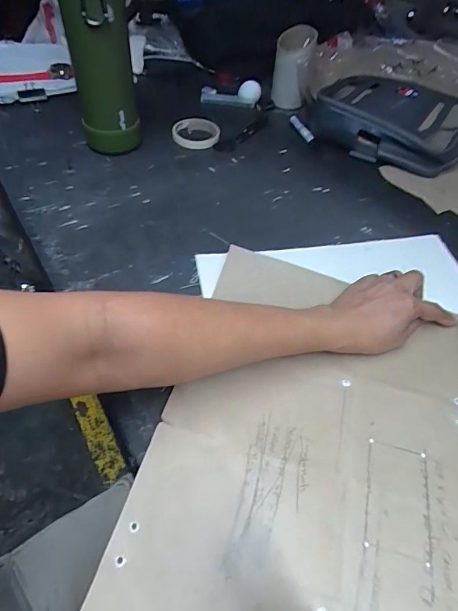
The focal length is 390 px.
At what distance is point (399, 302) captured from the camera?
42.8 cm

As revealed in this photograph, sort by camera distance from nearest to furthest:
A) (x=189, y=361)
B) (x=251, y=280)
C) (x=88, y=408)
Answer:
1. (x=189, y=361)
2. (x=251, y=280)
3. (x=88, y=408)

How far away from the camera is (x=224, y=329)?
332 mm

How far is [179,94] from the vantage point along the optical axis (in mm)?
944

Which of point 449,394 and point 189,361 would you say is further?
point 449,394

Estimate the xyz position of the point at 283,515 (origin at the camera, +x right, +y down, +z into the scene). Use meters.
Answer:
(0.046, 0.176, 0.329)

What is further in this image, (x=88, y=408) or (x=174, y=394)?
(x=88, y=408)

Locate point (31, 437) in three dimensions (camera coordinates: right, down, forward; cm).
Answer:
(-61.2, 41.0, 121.3)

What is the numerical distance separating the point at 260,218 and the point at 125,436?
0.367 m

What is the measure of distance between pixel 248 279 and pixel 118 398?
0.205m

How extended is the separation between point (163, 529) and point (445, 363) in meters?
0.341

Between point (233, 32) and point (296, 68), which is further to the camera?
point (233, 32)

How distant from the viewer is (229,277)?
482 mm

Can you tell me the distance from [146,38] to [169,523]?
999 millimetres

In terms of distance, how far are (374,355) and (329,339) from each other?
0.241 ft

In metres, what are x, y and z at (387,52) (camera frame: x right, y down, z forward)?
(0.400, -0.638, 0.988)

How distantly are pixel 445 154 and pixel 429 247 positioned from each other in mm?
258

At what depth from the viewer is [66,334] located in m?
0.257

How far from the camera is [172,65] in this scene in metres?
0.905

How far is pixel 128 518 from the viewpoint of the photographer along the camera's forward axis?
0.321 metres

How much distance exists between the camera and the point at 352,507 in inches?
13.31

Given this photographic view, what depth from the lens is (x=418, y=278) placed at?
0.465 m

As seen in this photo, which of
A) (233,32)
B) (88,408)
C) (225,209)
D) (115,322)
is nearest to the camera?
(115,322)
